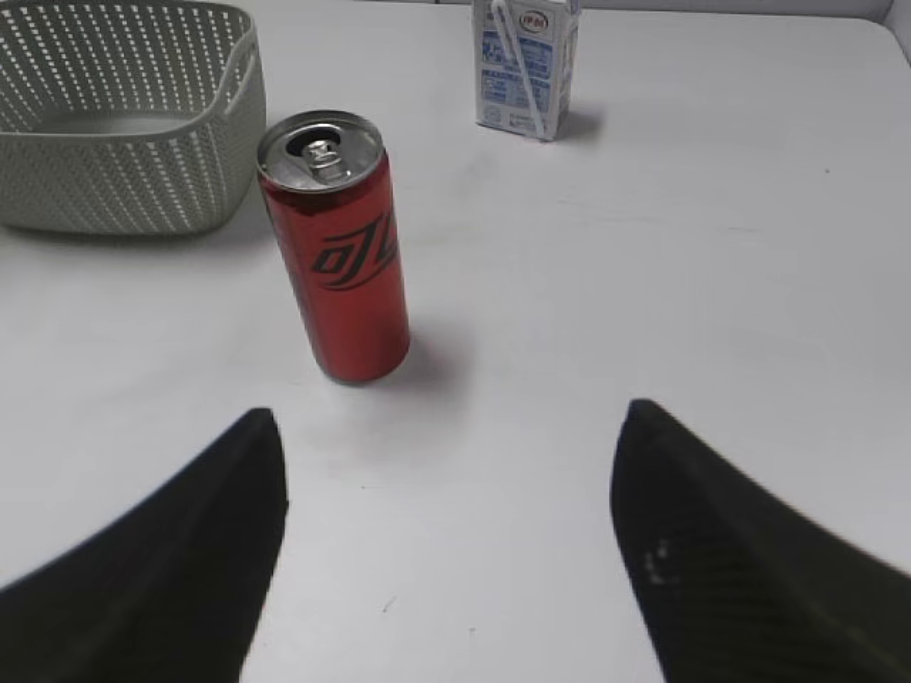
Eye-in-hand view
Moving straight along its axis, the tool tip reaches the level of the can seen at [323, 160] after 189 mm.
The can is positioned to the gripper's left.
Relative to where the jaws point in the wrist view, the can is 13 mm up.
